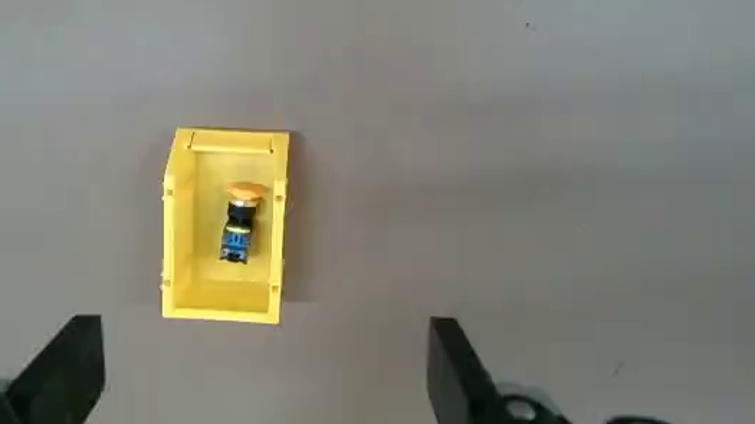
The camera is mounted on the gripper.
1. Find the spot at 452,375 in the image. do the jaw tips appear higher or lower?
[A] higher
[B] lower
[A]
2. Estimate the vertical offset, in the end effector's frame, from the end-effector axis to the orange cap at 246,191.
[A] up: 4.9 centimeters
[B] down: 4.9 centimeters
[B]
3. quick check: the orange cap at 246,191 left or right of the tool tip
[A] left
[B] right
[A]
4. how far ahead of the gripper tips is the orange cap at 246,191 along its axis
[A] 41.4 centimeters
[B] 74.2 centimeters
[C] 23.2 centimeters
[A]
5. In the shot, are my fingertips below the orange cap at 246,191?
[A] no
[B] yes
[B]
